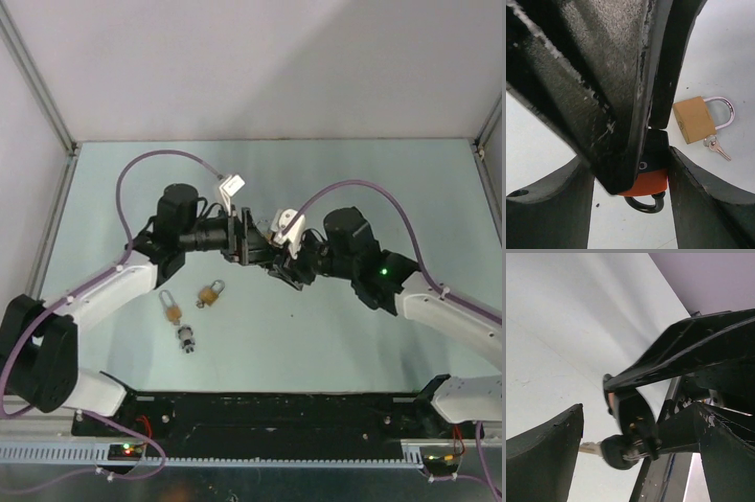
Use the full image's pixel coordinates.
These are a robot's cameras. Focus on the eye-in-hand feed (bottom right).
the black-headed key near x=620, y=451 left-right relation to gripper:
Left.
